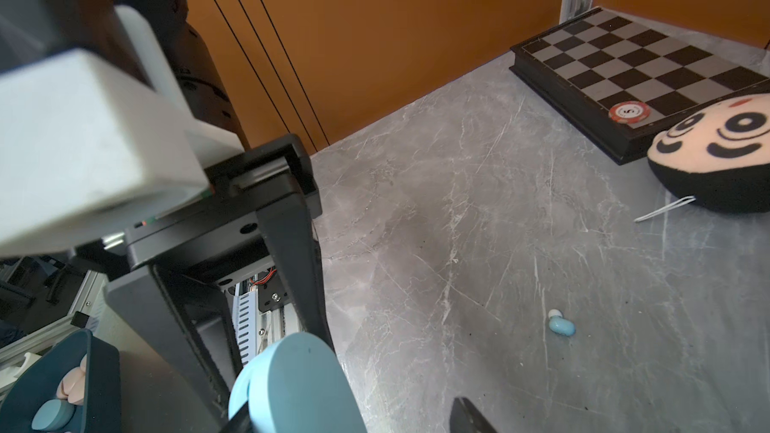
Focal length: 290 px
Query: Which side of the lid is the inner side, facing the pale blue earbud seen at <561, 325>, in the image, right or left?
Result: right
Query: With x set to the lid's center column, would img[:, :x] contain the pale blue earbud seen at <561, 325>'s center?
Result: no
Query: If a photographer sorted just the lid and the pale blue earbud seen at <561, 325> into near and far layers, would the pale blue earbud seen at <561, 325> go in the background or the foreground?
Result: the background
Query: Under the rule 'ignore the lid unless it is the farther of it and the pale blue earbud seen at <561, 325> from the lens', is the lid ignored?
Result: yes
